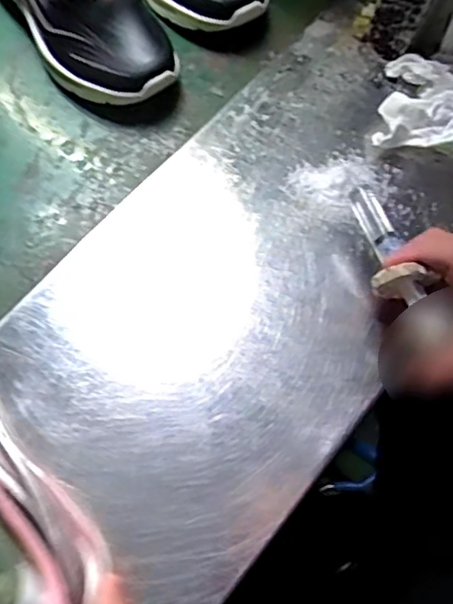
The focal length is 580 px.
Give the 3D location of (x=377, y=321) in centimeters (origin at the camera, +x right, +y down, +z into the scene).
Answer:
(10.7, 1.5, 41.8)

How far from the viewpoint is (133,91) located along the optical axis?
475 millimetres

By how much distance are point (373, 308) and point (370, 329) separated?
0.051ft

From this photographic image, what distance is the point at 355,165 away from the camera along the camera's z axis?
46.7cm

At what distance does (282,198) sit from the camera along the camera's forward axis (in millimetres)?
452

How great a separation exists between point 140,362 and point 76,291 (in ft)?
0.229

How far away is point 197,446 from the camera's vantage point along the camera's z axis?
381 mm

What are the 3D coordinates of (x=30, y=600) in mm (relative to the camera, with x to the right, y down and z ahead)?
(-84, 129, 240)

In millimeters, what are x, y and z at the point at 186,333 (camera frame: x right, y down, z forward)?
(-29, 22, 407)

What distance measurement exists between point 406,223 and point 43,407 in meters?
0.298

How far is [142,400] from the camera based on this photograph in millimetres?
388

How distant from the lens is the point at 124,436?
37.6cm

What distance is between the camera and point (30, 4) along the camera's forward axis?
0.482 metres

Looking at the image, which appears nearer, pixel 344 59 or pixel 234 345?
pixel 234 345

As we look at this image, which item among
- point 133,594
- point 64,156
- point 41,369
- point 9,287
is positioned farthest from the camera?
point 64,156

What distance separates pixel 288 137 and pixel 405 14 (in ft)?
0.414

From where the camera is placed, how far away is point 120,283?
0.418m

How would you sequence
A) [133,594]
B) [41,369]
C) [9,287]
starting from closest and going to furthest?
[133,594], [41,369], [9,287]

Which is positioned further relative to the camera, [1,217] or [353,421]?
[1,217]

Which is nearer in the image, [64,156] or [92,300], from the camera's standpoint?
[92,300]

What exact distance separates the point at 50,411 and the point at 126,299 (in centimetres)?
9.4

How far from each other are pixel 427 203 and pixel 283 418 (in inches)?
7.97

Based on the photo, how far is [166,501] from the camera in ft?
1.197
